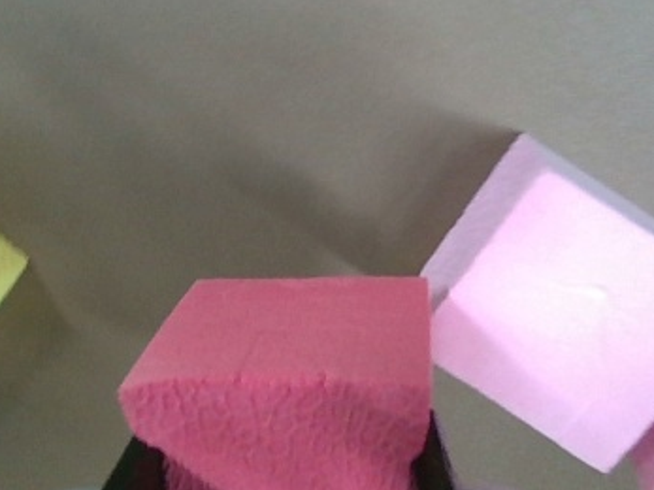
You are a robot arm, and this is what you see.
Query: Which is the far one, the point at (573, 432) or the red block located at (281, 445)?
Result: the point at (573, 432)
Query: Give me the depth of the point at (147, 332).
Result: 27.7 cm
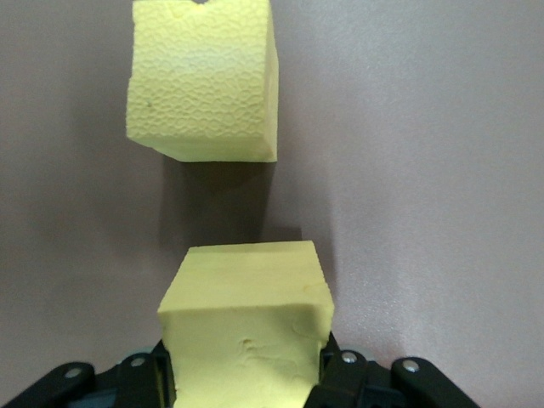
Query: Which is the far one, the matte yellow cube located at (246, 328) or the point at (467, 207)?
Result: the point at (467, 207)
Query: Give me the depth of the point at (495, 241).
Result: 18.4 cm
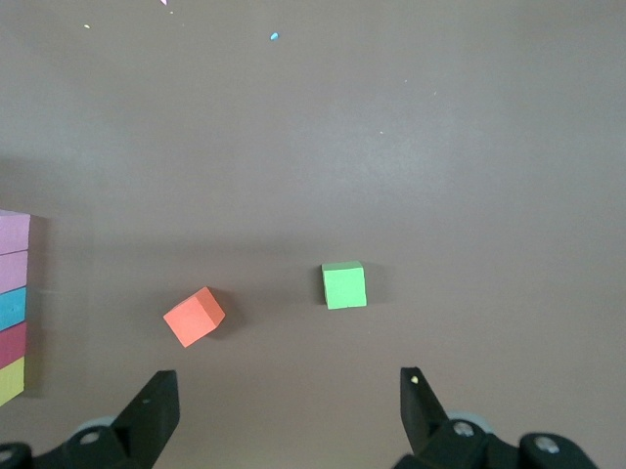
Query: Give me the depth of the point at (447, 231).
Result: 61.0 cm
